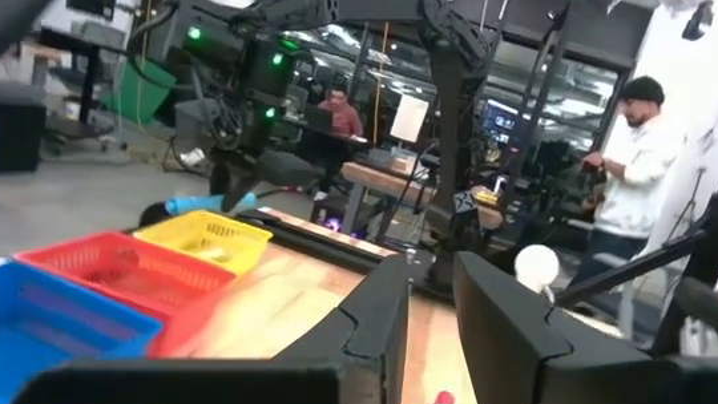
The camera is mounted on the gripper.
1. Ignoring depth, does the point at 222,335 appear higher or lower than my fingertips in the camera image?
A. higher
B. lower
B. lower
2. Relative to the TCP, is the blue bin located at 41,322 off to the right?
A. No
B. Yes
A. No
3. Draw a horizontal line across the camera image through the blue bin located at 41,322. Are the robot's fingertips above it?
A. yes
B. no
A. yes
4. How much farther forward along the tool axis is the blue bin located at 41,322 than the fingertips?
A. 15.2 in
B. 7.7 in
B. 7.7 in
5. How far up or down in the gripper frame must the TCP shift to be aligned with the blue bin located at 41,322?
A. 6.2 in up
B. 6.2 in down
B. 6.2 in down
